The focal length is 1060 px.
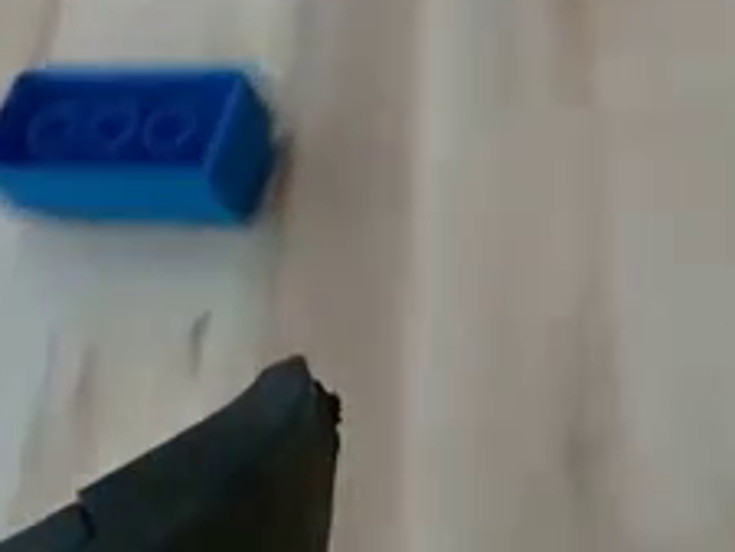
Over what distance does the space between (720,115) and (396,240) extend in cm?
7.8

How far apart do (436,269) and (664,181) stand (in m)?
0.05

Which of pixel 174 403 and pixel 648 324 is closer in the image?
pixel 648 324

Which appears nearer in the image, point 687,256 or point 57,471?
point 687,256

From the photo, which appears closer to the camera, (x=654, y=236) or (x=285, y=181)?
(x=654, y=236)

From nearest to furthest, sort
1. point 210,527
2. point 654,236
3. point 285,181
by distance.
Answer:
1. point 210,527
2. point 654,236
3. point 285,181

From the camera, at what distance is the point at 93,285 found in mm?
264

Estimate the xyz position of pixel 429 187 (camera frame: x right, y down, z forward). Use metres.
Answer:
(0.015, -0.020, 0.246)

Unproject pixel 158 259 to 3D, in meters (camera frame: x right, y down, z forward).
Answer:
(-0.048, -0.004, 0.262)

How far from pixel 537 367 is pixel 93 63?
164mm

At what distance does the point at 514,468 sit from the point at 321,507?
108 millimetres

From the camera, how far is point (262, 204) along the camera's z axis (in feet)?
0.85

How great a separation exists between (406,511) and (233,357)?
5.6 centimetres

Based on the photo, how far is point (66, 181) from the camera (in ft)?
0.84

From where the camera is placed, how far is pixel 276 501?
0.09 m

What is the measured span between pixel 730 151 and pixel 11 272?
0.576ft

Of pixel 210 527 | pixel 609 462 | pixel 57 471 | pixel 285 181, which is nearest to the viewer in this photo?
pixel 210 527

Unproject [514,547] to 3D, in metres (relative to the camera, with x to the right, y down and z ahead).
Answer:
(0.028, 0.050, 0.197)

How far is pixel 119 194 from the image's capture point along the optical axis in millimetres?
256

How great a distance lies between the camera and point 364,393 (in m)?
0.23

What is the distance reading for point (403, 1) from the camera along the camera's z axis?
0.28 m

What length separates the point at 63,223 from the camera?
278 mm

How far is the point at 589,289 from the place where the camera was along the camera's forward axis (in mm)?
219
